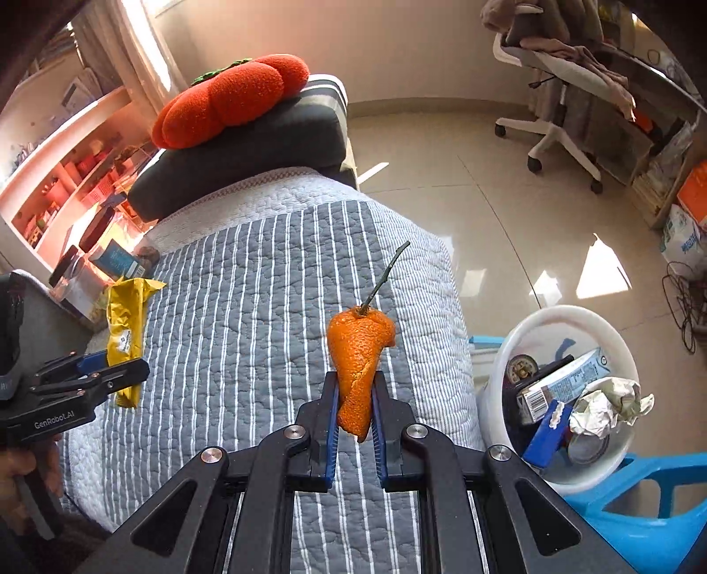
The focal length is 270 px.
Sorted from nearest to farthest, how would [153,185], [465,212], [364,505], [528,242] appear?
[364,505]
[153,185]
[528,242]
[465,212]

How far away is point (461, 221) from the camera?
710 mm

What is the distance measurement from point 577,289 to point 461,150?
711mm

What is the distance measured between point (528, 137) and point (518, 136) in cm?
6.0

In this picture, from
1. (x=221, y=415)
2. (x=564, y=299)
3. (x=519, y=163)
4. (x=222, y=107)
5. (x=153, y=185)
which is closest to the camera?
(x=221, y=415)

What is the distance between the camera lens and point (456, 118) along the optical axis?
42.38 inches

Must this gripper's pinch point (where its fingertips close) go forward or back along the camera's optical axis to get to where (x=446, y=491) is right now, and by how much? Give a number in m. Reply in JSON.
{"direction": "back", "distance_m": 0.079}

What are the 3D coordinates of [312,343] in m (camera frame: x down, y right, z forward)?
(0.036, -0.046, 0.289)

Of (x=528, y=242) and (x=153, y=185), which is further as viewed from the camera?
(x=528, y=242)

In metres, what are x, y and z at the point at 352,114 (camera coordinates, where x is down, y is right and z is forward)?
(-1.059, -0.014, 1.197)

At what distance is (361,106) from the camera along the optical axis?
3.804ft

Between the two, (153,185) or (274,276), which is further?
(153,185)

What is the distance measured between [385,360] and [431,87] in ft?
4.98

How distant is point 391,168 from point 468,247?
17.41 inches

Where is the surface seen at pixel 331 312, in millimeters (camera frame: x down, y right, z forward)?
(2, -27, 303)

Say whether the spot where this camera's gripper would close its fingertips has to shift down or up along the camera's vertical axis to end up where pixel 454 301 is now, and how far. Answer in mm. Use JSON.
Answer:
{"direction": "up", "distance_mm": 47}

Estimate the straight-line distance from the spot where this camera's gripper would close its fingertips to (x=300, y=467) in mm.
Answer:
66

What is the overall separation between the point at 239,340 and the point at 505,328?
528 mm

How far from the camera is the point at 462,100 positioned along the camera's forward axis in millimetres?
1076

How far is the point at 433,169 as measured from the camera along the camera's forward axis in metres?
0.86

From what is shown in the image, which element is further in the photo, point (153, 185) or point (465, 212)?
point (465, 212)

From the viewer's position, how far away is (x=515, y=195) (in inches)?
29.13

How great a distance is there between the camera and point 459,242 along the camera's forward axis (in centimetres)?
67.5

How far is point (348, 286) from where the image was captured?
1.033ft

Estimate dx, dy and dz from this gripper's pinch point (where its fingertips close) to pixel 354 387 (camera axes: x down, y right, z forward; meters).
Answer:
(-0.007, -0.001, -0.028)

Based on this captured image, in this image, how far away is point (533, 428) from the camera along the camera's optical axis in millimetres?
206

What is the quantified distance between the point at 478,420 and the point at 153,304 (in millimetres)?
493
